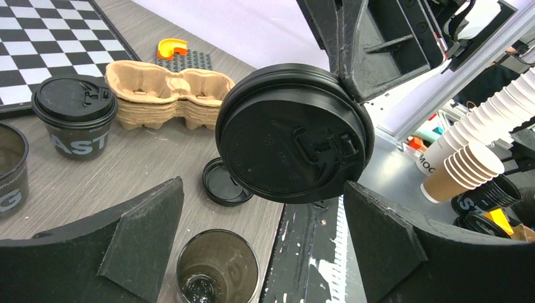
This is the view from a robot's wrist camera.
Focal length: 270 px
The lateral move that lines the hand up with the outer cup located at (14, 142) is 27.4 centimetres left.
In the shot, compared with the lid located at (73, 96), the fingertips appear lower.
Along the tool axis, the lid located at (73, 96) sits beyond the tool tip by 18.7 centimetres.
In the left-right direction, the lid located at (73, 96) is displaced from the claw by 23.8 centimetres left.
